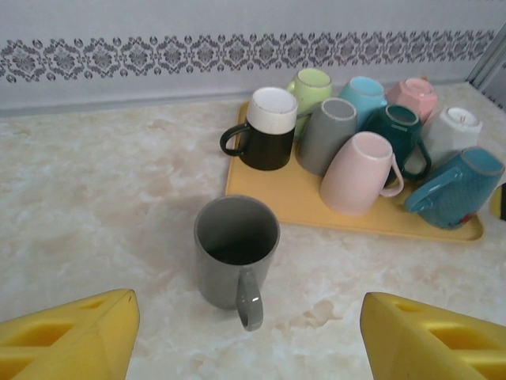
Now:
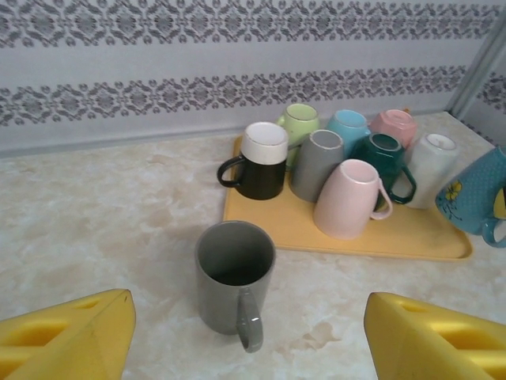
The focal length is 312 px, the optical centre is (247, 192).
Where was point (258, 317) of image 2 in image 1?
[259, 296]
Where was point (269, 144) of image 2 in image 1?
[276, 112]
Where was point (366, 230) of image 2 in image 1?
[374, 207]
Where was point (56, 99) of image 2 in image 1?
[49, 55]
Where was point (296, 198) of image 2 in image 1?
[303, 170]
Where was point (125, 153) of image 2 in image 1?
[124, 117]
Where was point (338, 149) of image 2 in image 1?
[351, 120]
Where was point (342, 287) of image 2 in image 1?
[346, 265]
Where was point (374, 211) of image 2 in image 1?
[384, 188]
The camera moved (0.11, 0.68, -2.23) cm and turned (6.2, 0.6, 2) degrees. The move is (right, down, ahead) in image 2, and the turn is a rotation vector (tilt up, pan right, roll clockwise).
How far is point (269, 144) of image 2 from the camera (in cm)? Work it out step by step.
Same point in image 1: (276, 112)
Lens distortion: small
Without the rotation = (276, 112) rotated by (-6.2, -0.6, -2) degrees = (270, 146)
Disparity in y = 146 − 144 = 2 px, too small to triangulate
Depth ≈ 45.7 cm
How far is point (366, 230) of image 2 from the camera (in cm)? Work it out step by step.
Same point in image 1: (374, 207)
Lens distortion: small
Without the rotation = (374, 207) rotated by (-6.2, -0.6, -2) degrees = (373, 237)
Disparity in x = 373 − 366 = 7 px, too small to triangulate
Depth ≈ 48.6 cm
